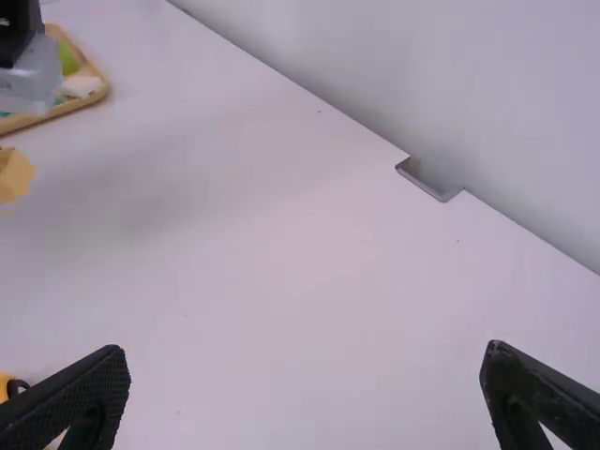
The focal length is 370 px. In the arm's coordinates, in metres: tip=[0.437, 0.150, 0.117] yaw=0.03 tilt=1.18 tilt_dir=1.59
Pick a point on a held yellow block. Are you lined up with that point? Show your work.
Held yellow block: at (14, 176)
Spot straight below the gripper: below the picture
Offset right in the picture ≈ -0.188 m
Offset up in the picture ≈ 0.148 m
Picture right, in the arm's axes = (cos(yaw), sin(yaw)) = (cos(0.03), sin(0.03)) = (1.000, 0.030)
Picture up, in the arm's axes = (-sin(yaw), cos(yaw)) = (-0.030, 1.000)
Move = offset right × picture right + offset up × picture up = -0.188 × (1.000, 0.030) + 0.148 × (-0.030, 1.000) = (-0.192, 0.142) m
Target = tip + move = (0.437, 0.150) + (-0.192, 0.142) = (0.245, 0.292) m
Length of the move = √((-0.192)² + 0.142²) = 0.239 m
Lined up (within 0.02 m)? 0.239 ≥ 0.02, so no
